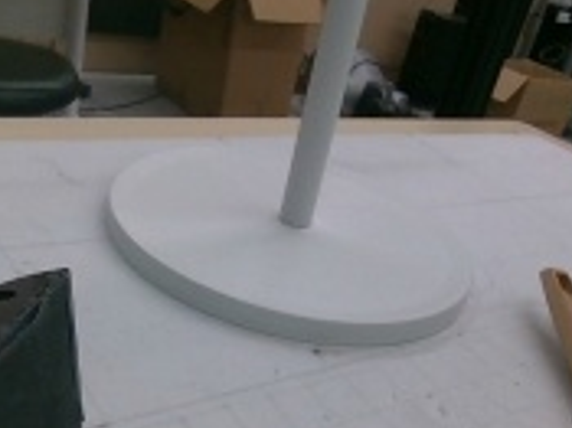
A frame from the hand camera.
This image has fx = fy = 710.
Determine whether the point at (x=495, y=73) is positioned at a distance of less than 3 meters from the camera. Return a boolean.
true

Determine whether the point at (x=217, y=302) is positioned at a distance of less than 0.6 meters from the camera. Return a boolean.
true

Determine whether the point at (x=132, y=403) is positioned at a distance of less than 0.57 meters from the camera. Return a boolean.
true

Determine whether the point at (x=511, y=266) is positioned at a distance of less than 0.3 meters from the camera. Return a boolean.
false

